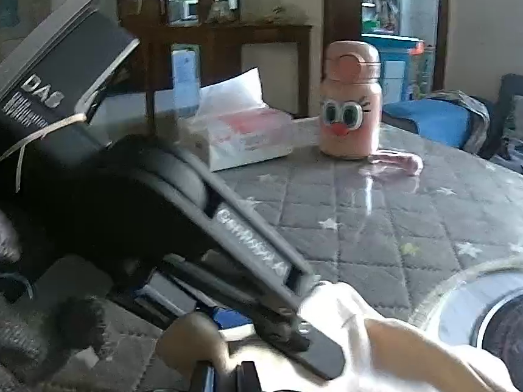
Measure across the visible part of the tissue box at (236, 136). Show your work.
Real span ≈ 6.7 cm
Opposite edges: (233, 112), (240, 165)
Apparent span = sqrt((240 - 233)^2 + (165 - 112)^2) = 53 px
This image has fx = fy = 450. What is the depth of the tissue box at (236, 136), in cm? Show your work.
Depth = focal length * real span / apparent span = 450 * 6.7 / 53 = 56.9 cm
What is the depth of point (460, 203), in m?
0.47
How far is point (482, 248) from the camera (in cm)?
38.1
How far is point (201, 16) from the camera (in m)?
3.07
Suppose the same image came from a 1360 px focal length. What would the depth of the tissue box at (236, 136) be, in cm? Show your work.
Depth = focal length * real span / apparent span = 1360 * 6.7 / 53 = 171.9 cm
